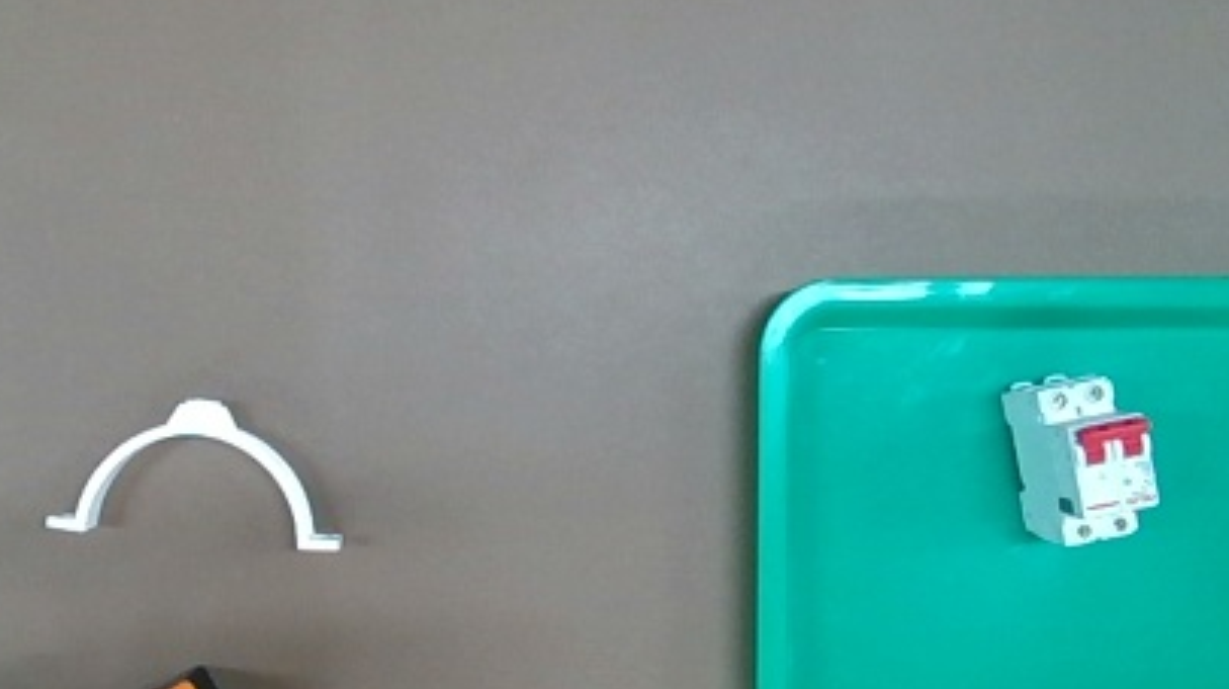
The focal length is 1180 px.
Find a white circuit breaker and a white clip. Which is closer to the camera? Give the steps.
White circuit breaker: pixel (1084, 453), depth: about 54.0 cm
White clip: pixel (201, 417), depth: about 60.4 cm
Comparison: 54.0 < 60.4
Closer to the camera: white circuit breaker
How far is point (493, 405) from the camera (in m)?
0.61
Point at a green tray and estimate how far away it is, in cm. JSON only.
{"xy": [1212, 657], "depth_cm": 60.3}
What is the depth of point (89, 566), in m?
0.62
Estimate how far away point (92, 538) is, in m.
0.62
